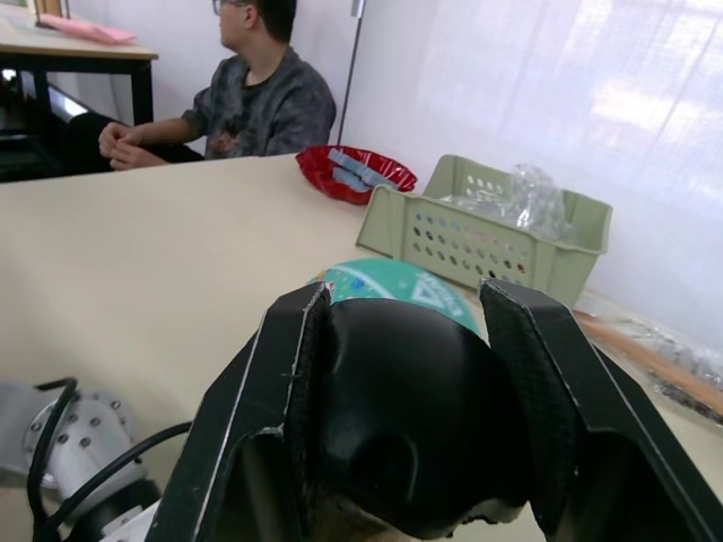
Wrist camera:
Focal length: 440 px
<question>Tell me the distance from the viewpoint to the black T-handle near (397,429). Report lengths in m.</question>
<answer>0.064</answer>
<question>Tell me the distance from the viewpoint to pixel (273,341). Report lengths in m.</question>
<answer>0.068</answer>
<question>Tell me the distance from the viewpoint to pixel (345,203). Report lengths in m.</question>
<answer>0.784</answer>
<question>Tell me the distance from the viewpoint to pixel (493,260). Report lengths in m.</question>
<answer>0.556</answer>
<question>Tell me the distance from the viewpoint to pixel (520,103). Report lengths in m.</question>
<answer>0.775</answer>
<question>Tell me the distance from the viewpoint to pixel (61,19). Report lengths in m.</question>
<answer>1.306</answer>
